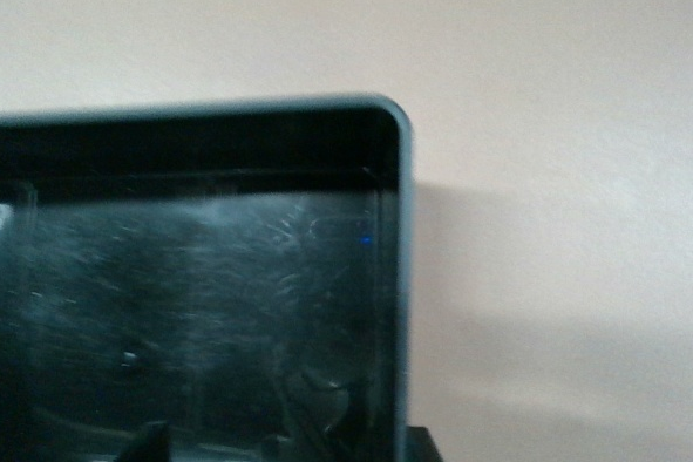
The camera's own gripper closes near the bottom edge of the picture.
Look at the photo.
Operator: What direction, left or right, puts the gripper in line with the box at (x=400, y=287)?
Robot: right
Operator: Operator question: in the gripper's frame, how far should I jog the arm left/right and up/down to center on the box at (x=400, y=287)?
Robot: 4.7 cm right; 5.0 cm up
